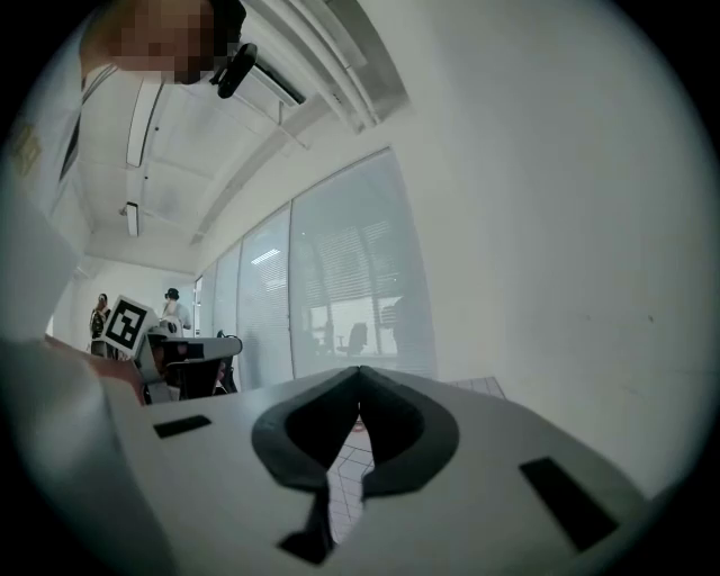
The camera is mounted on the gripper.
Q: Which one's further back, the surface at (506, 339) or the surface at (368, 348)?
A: It's the surface at (368, 348).
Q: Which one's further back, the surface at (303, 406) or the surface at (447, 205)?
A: It's the surface at (447, 205).
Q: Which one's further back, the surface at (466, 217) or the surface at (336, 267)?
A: It's the surface at (336, 267).
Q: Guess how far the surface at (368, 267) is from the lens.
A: Looks like 103.5 centimetres.
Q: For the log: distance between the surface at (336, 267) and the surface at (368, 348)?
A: It's about 56.6 centimetres.
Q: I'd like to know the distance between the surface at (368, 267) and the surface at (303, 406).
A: Best guess: 98.6 centimetres.
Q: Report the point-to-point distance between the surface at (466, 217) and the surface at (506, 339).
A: Close to 64.9 centimetres.
